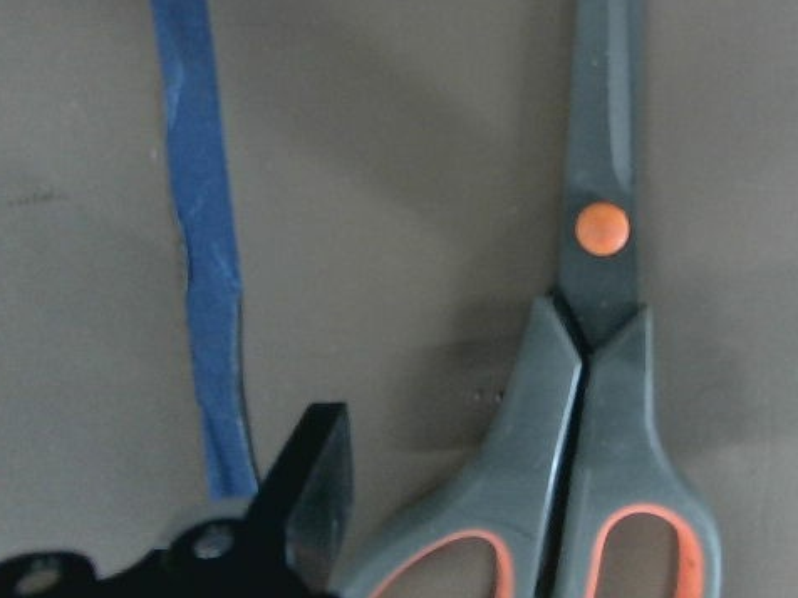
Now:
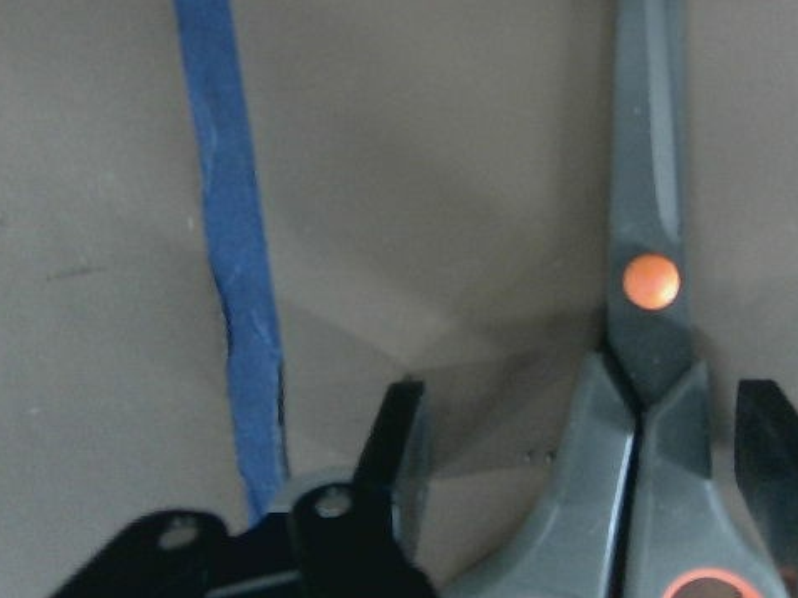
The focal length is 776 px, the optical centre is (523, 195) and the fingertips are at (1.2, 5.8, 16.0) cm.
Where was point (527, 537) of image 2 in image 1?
[473, 470]
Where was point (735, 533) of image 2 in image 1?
[671, 470]
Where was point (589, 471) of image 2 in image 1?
[535, 410]
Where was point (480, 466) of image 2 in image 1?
[430, 407]
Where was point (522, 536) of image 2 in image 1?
[468, 470]
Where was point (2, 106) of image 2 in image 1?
out of view
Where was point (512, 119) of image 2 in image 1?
[475, 66]
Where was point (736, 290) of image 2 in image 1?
[685, 244]
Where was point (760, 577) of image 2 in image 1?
[693, 512]
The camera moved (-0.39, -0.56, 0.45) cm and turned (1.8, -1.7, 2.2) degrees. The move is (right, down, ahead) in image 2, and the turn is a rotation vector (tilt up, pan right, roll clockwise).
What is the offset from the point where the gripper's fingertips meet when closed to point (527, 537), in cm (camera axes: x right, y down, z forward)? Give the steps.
In image 1: (473, 470)
Lens distortion: small
Corrected for the turn = (473, 470) rotated by (-1.8, 1.7, -2.2) degrees = (507, 499)
Parallax in y = 499 - 537 = -38 px
Pixels from centre = 499 - 195 = 304 px
Depth = (focal length · move down - pixels from centre · move ahead) / parallax = (776 · (-0.56) - 304 · 0.45) / (-38) = (-434.56 - 136.8) / (-38) = -571.36 / (-38) = 15.0 cm
Right of the camera = (x - centre x) · depth / focal length = (527 - 523) · 15.0 / 776 = 0.1 cm
Down from the camera = (y - centre y) · depth / focal length = (537 - 195) · 15.0 / 776 = 6.6 cm
Offset = (right, down, depth) - fingertips = (0.1, 6.6, 15.0) - (1.2, 5.8, 16.0) = (-1.1, 0.8, -1.0) cm
Between the fingers? yes
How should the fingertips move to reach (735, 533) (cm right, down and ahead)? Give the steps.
In image 1: (671, 470)
Lens distortion: small
Corrected for the turn = (671, 470) rotated by (-1.8, 1.7, -2.2) degrees = (708, 493)
Parallax in y = 493 - 533 = -40 px
Pixels from centre = 493 - 195 = 298 px
Depth = (focal length · move down - pixels from centre · move ahead) / parallax = (776 · (-0.56) - 298 · 0.45) / (-40) = (-434.56 - 134.1) / (-40) = -568.66 / (-40) = 14.2 cm
Right of the camera = (x - centre x) · depth / focal length = (735 - 523) · 14.2 / 776 = 3.9 cm
Down from the camera = (y - centre y) · depth / focal length = (533 - 195) · 14.2 / 776 = 6.2 cm
Offset = (right, down, depth) - fingertips = (3.9, 6.2, 14.2) - (1.2, 5.8, 16.0) = (2.7, 0.4, -1.8) cm
Between the fingers? maybe
